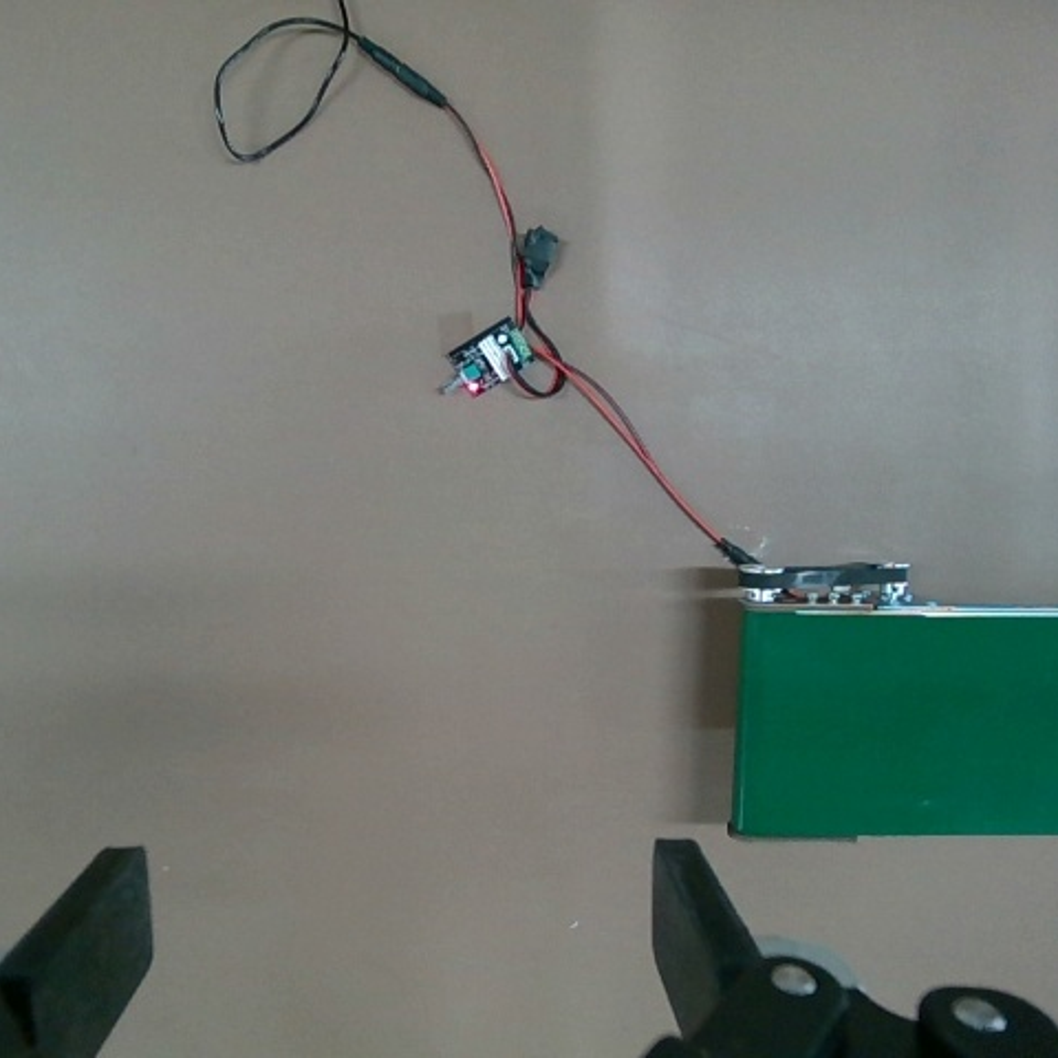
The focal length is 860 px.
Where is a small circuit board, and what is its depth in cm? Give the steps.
Position in the image: (486, 362)
Edge pixels: (444, 386), (523, 339)
Span in pixels = sqrt((523 - 444)^2 + (386 - 339)^2) = 92 px
Physical span: about 6.3 cm
Distance from the camera = focal length * physical span / span in pixels = 860 * 6.3 / 92 = 58.9 cm
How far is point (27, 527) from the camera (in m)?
0.596
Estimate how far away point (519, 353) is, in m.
0.578
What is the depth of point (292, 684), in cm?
61.1
